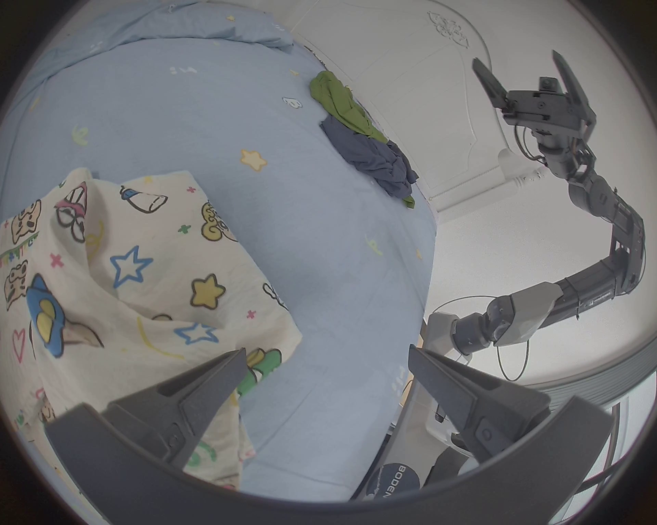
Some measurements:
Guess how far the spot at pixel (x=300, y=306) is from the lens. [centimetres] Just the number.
18.5
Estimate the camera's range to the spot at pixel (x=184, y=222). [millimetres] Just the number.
99
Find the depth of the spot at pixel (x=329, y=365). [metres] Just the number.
0.185
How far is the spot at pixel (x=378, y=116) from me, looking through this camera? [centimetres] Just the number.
64.9
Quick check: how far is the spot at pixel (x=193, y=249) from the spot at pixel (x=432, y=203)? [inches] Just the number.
36.0
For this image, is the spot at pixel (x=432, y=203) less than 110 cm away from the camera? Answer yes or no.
Yes
